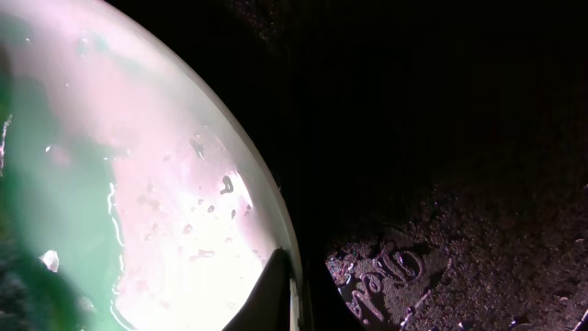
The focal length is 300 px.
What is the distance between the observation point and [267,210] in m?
0.09

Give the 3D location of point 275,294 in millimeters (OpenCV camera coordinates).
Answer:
(-4, 29, 66)

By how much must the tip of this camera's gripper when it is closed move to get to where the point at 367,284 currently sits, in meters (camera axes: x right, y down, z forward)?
(0.026, 0.006, 0.005)

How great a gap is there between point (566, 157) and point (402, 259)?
52 millimetres

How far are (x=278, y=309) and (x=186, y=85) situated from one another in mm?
66

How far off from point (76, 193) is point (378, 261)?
109mm

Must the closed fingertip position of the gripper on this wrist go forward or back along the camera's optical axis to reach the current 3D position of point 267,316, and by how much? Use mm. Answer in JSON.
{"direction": "back", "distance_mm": 36}

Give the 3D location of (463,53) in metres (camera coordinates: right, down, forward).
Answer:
(0.044, -0.028, 0.076)

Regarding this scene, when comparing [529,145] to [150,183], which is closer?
[529,145]

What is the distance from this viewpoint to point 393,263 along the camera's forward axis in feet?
0.32

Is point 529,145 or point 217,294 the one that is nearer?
point 529,145

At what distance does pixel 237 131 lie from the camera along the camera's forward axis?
90 mm

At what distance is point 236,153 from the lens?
0.300 ft

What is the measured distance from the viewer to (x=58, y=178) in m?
0.11

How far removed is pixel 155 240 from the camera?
0.352 ft

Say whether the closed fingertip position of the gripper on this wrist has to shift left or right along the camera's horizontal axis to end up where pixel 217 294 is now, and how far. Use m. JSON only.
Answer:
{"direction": "left", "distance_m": 0.027}

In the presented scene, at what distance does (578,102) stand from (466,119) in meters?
0.03

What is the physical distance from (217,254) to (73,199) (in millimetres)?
57

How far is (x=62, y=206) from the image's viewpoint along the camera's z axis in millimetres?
110

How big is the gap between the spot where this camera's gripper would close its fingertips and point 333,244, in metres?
0.02

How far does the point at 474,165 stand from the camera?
8.3 cm

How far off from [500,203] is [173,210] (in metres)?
0.10

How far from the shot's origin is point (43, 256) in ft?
0.39

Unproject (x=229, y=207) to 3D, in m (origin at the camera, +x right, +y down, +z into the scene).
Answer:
(-0.020, 0.014, 0.098)
